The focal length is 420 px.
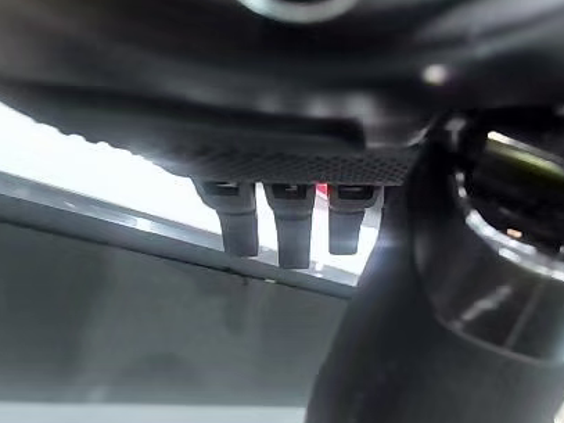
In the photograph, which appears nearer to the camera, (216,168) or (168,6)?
(168,6)

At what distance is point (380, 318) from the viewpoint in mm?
59

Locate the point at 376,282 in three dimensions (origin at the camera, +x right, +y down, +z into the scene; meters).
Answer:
(0.014, 0.011, 0.061)

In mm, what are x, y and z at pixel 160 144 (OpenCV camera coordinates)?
(-18, -9, 66)

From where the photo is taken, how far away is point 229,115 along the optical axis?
2.21 inches

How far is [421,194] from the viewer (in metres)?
0.06

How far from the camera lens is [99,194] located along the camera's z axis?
238 millimetres

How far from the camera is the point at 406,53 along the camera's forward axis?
0.05m

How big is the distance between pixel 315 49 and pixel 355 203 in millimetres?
81

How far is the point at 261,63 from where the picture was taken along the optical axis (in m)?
0.05

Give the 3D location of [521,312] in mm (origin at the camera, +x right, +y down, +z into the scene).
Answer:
(29, 12, 47)

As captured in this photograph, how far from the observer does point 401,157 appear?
2.73 inches

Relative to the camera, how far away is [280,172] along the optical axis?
0.08m

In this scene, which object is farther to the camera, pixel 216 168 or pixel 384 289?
pixel 216 168

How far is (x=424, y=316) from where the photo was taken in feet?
0.17

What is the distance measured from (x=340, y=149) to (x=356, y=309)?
2.5cm

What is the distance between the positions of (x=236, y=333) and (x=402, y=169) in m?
0.55

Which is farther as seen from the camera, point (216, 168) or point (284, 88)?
point (216, 168)

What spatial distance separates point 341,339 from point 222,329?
21.16 inches

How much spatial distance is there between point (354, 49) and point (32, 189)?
22.3 centimetres
